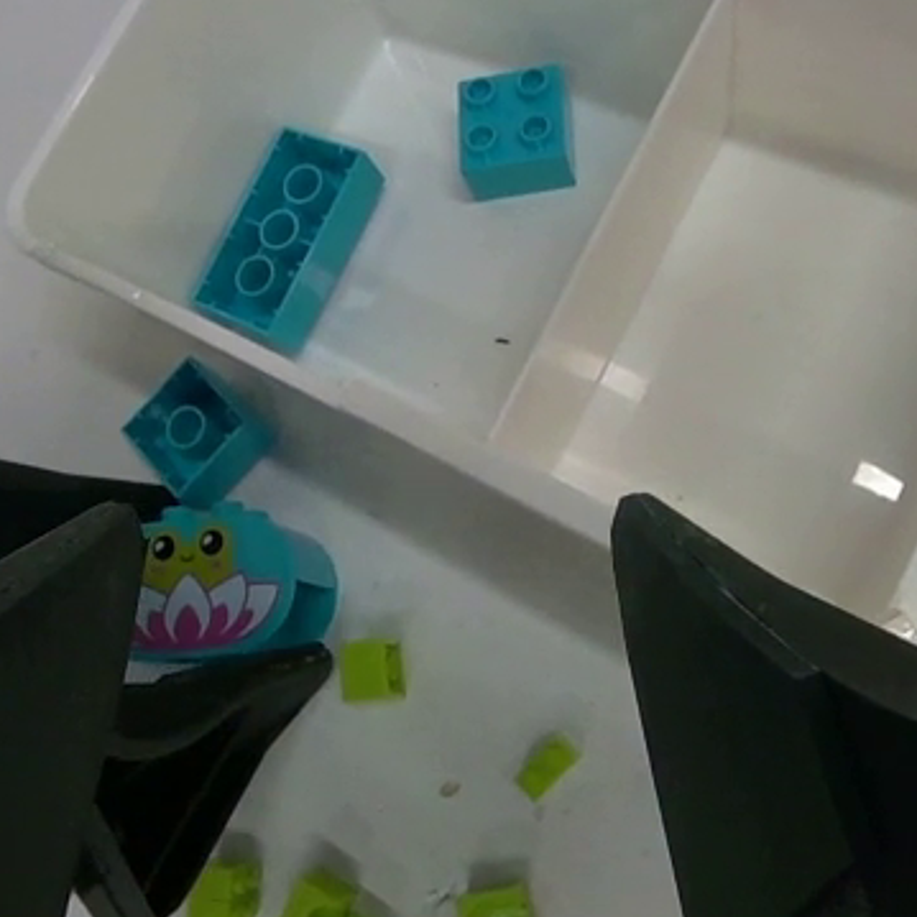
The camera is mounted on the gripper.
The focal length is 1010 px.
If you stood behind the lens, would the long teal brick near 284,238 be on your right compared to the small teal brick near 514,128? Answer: no
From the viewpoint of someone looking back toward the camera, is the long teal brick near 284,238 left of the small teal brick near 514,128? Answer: no
